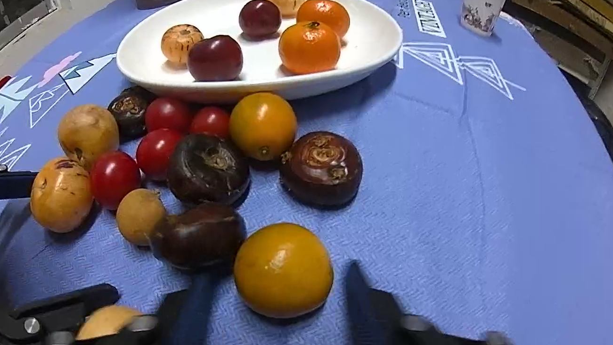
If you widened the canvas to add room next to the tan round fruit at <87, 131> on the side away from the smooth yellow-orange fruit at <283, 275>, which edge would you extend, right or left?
Left.
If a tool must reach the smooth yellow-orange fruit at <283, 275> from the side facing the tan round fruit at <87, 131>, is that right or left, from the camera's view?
Left.
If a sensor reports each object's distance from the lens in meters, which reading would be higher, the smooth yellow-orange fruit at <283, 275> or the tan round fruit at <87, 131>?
The tan round fruit.
